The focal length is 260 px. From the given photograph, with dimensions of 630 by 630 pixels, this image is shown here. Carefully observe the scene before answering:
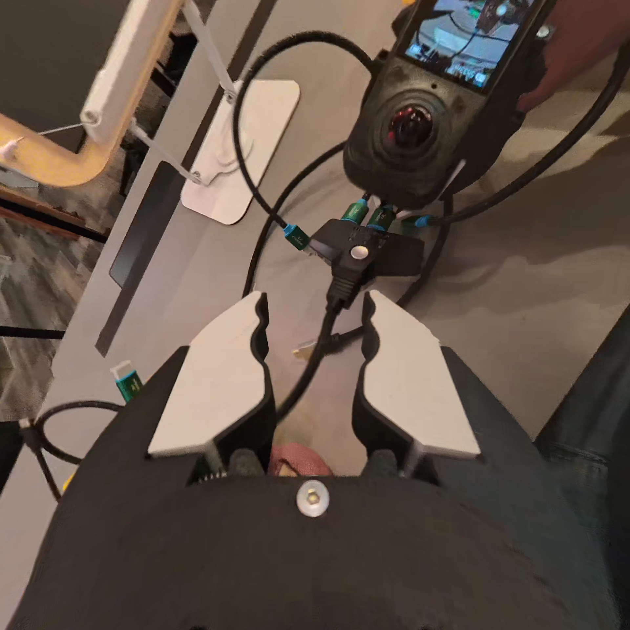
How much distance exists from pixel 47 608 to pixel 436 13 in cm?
17.2

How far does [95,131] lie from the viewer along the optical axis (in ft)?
0.83

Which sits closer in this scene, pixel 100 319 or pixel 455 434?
pixel 455 434

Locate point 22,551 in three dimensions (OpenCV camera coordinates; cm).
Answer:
(-61.3, 49.6, 55.5)

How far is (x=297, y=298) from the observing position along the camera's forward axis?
32.4 centimetres

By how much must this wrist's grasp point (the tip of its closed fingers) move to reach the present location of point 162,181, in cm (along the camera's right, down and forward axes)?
(-29.4, -24.6, 36.5)

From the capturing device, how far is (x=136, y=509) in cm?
5.1

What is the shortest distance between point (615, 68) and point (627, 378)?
8.23 inches

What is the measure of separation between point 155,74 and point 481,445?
2.30m

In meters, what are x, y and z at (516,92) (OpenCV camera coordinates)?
(0.093, -0.102, 0.121)

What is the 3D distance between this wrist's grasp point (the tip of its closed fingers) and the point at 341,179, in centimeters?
23.8

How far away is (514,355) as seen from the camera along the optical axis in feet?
0.71

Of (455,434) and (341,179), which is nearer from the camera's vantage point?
(455,434)

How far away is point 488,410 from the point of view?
69mm

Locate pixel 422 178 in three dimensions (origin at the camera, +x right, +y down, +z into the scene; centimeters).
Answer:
(3.9, -5.0, 9.6)

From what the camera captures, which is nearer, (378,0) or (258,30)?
(378,0)

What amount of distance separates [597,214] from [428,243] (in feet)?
0.40

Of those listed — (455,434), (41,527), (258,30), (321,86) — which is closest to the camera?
(455,434)

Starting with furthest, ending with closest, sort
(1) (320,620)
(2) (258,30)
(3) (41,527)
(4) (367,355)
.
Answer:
(3) (41,527), (2) (258,30), (4) (367,355), (1) (320,620)

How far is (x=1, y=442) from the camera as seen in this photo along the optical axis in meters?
0.76

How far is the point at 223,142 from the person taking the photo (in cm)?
42.0

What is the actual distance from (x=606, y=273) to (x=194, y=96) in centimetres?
66.6

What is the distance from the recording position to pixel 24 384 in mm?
2294

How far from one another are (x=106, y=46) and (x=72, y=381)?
58.1 cm

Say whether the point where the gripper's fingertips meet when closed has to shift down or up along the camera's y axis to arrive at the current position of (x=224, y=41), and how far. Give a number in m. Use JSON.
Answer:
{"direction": "up", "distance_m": 0.494}

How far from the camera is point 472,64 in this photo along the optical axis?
3.46 inches

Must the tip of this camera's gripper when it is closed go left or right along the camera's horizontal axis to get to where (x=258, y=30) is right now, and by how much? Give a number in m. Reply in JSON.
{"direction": "left", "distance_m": 0.095}
